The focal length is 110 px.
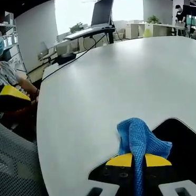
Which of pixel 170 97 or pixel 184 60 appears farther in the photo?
pixel 184 60

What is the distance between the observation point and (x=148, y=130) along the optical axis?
0.391 ft

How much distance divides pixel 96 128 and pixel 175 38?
0.910 metres

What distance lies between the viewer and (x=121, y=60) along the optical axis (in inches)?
14.76

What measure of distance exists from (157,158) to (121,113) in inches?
4.34

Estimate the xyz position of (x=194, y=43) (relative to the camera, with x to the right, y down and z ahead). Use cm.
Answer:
(65.8, -43.0, 51.4)

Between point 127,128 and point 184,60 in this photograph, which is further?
point 184,60

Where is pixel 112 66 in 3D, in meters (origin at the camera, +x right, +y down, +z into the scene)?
(0.041, -0.097, 0.341)

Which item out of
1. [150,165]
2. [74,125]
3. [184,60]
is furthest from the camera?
[184,60]

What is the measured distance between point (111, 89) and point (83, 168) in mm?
170

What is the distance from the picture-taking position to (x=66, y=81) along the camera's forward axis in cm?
33.6

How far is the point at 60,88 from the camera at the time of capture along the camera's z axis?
1.027 feet

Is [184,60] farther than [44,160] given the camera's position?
Yes

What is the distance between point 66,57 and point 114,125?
0.449m

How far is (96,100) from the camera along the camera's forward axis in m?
0.227

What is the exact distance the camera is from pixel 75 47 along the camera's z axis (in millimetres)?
2210

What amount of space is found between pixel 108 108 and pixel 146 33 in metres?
4.074

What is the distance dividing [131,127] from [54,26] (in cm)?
431.1

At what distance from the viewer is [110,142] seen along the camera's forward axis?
0.485 feet

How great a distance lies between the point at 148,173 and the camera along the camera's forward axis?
0.059 meters

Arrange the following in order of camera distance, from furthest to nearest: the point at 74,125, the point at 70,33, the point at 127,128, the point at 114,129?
1. the point at 70,33
2. the point at 74,125
3. the point at 114,129
4. the point at 127,128

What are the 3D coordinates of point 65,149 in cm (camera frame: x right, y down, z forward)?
(-5.6, 7.8, 15.8)

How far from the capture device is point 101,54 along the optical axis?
1.548 feet
